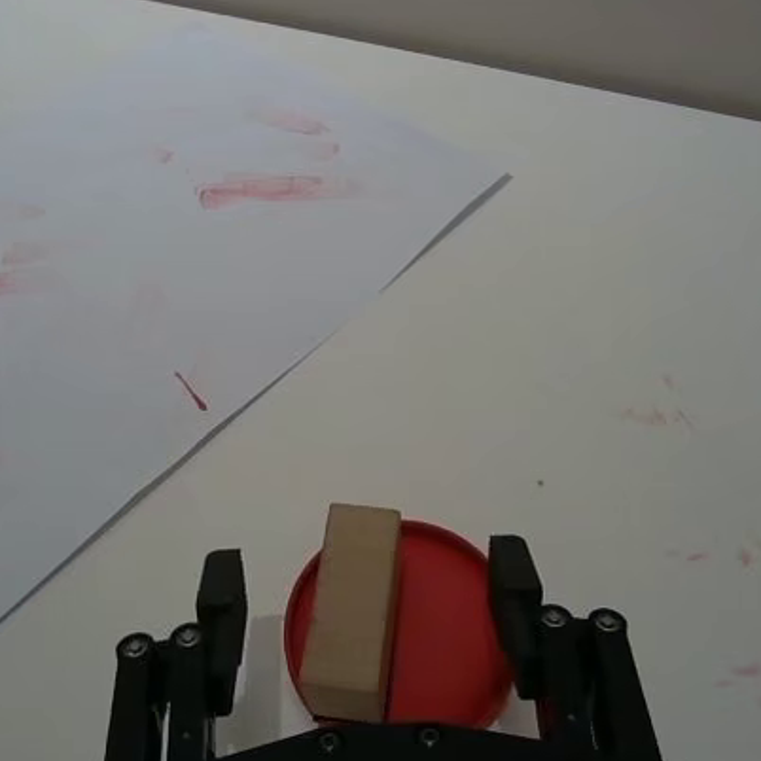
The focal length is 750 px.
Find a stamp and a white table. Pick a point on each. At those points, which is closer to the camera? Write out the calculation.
Stamp: at (354, 612), depth ≈ 17.8 cm
White table: at (691, 417), depth ≈ 25.3 cm
Comparison: 17.8 < 25.3
Answer: stamp
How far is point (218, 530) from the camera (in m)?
0.230
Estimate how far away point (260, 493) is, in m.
0.238
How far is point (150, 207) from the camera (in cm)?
32.1
